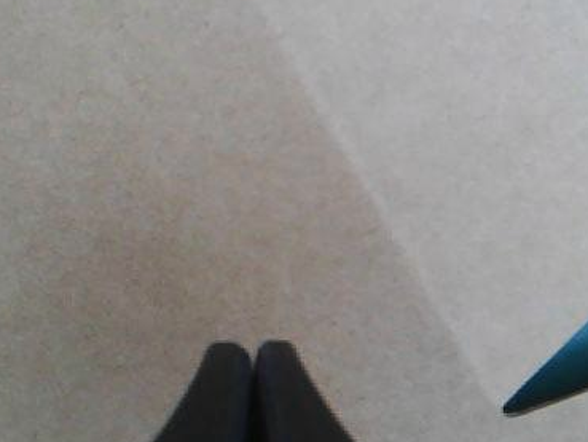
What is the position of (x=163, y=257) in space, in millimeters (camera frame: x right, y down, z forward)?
(-26, 7, 157)

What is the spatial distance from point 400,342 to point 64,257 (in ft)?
0.229

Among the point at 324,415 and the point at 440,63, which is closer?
the point at 324,415

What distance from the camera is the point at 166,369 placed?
163mm

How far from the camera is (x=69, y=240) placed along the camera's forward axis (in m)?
0.157

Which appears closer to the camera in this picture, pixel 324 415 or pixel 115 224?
pixel 324 415

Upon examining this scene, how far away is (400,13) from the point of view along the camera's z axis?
14.6 centimetres

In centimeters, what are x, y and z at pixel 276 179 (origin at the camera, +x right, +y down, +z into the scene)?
(-0.3, -0.8, 15.4)

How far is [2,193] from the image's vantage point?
154mm

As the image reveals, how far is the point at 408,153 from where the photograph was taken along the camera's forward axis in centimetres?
15.2

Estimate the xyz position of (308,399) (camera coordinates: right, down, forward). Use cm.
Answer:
(0.2, 2.2, 10.0)

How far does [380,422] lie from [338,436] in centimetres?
7.5

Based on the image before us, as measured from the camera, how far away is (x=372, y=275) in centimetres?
15.8

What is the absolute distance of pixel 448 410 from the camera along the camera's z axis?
0.164 m

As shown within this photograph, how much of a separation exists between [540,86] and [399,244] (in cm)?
3.9

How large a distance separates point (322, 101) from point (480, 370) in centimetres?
6.2

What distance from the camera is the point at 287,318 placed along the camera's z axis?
0.160m

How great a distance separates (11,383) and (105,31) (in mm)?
76

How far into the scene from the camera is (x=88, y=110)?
0.150 meters

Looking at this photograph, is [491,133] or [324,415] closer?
[324,415]

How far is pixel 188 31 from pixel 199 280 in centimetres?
4.9
